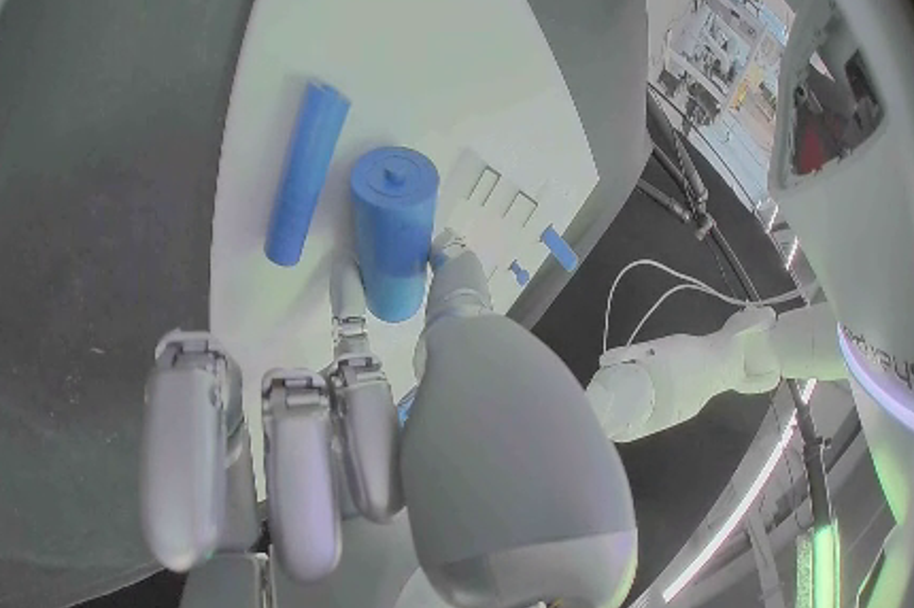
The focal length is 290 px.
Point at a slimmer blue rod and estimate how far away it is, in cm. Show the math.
Location: (307, 166)
Opposite edges: (278, 265), (331, 85)
Size in the image = sqrt((331 - 278)**2 + (265 - 85)**2) = 188 px
Actual size ~ 5.1 cm
Distance from the camera = focal length * actual size / size in the image = 290 * 5.1 / 188 = 7.9 cm
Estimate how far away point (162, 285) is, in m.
0.082
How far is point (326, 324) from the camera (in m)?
0.157
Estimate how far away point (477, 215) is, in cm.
16.1
